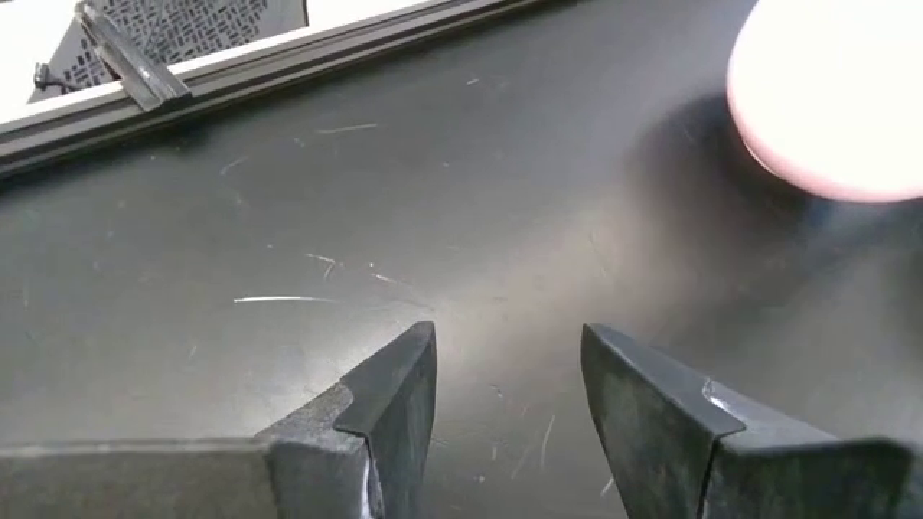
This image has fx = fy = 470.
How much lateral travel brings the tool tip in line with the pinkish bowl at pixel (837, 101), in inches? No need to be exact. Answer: The horizontal offset in the image from the tool tip to the pinkish bowl at pixel (837, 101) is 8 inches to the right.
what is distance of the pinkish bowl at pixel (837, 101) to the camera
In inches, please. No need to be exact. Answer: The pinkish bowl at pixel (837, 101) is at a depth of 11 inches.
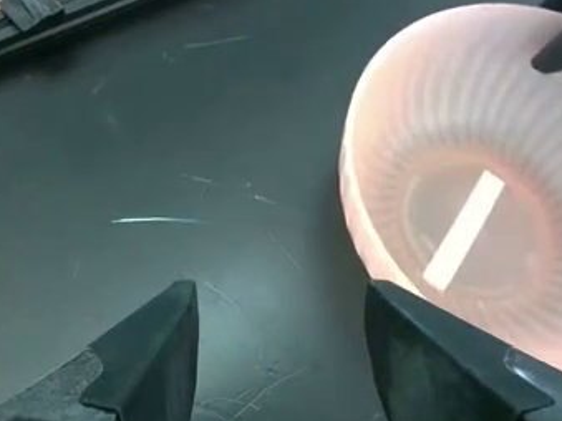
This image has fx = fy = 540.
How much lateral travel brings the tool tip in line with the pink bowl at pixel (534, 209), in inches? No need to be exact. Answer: The horizontal offset in the image from the tool tip to the pink bowl at pixel (534, 209) is 6 inches to the right.
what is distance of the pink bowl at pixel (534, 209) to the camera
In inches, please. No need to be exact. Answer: The pink bowl at pixel (534, 209) is at a depth of 11 inches.
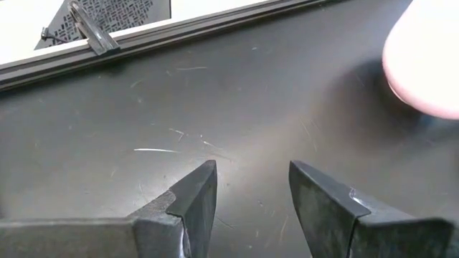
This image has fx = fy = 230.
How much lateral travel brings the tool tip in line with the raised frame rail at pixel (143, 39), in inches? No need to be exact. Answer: The horizontal offset in the image from the tool tip to the raised frame rail at pixel (143, 39) is 5 inches to the left.
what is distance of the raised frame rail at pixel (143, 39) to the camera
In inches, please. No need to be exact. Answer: The raised frame rail at pixel (143, 39) is at a depth of 11 inches.
